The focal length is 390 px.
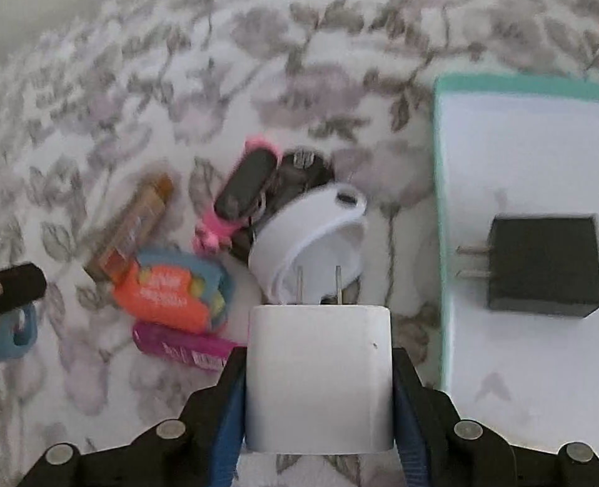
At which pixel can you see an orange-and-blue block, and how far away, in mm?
[170, 294], 191 mm

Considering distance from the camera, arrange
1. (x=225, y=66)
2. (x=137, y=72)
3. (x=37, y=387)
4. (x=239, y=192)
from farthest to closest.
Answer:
(x=137, y=72) > (x=225, y=66) > (x=37, y=387) > (x=239, y=192)

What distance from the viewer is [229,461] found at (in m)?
0.078

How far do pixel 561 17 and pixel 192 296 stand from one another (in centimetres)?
34.8

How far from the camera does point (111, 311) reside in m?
0.224

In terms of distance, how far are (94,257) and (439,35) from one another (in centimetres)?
27.6

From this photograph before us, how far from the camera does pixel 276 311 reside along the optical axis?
0.102 m

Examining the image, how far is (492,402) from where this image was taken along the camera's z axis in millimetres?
145

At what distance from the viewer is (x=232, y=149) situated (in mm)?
248

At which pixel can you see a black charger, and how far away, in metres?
(546,266), 0.135 metres

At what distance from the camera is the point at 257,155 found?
0.186 meters

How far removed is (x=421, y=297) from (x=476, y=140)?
9.8 cm

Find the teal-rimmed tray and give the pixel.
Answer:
[445,204]

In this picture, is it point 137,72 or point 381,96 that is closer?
point 381,96

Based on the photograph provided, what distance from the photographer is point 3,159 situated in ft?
1.210

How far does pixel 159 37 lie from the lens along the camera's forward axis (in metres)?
0.353

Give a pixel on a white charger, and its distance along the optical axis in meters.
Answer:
[319, 375], 0.095 meters

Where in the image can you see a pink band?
(239,197)

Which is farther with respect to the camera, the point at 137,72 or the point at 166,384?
the point at 137,72

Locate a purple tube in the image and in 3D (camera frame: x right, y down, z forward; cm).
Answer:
(182,347), at (-6.0, 5.2, 18.4)

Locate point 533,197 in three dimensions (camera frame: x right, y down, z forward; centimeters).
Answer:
(12.3, -2.5, 17.6)

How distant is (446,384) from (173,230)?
0.593 ft

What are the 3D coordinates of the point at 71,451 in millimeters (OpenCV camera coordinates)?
(-50, 44, 64)
